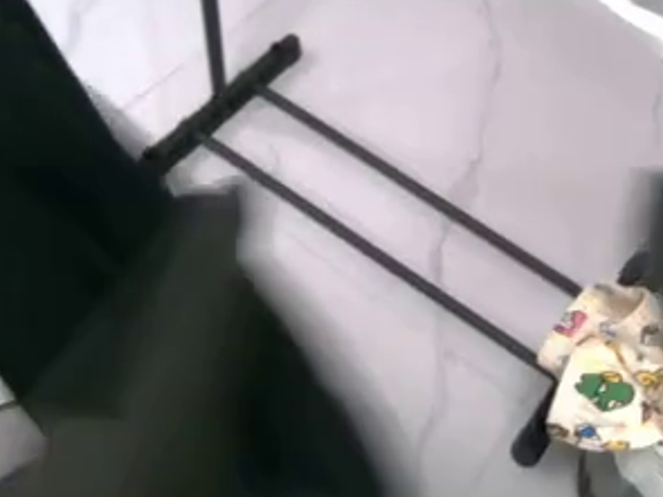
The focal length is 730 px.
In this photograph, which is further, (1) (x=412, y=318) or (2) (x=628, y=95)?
(2) (x=628, y=95)

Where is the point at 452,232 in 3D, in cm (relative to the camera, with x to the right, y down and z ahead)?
(20.1, -2.6, 117.4)

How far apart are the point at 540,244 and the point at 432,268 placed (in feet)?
0.627

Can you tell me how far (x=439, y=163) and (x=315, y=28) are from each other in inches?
14.52

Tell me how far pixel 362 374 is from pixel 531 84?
2.139ft

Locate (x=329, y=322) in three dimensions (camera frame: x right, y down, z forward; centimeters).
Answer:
(0.1, 10.9, 109.0)

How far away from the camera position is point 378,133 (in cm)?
126.3

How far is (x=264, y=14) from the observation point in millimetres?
1372

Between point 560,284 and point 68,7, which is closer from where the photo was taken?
point 560,284

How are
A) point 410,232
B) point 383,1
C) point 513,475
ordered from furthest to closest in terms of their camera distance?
point 383,1 > point 410,232 > point 513,475

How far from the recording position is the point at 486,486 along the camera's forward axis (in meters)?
0.988

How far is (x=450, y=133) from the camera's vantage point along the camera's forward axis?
1.271 metres

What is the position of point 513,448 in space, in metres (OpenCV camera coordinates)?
(0.257, 0.279, 1.009)

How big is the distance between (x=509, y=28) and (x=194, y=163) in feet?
2.194

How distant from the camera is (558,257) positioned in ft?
3.812

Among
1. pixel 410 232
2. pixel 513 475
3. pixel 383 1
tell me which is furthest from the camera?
pixel 383 1

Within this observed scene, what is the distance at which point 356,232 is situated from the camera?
3.824 feet

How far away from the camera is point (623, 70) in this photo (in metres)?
1.350

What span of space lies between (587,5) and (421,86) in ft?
1.386

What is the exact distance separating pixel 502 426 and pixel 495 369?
8.3cm

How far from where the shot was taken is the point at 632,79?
52.73 inches

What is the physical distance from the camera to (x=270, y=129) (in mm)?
1248

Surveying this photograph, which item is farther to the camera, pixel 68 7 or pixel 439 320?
pixel 68 7
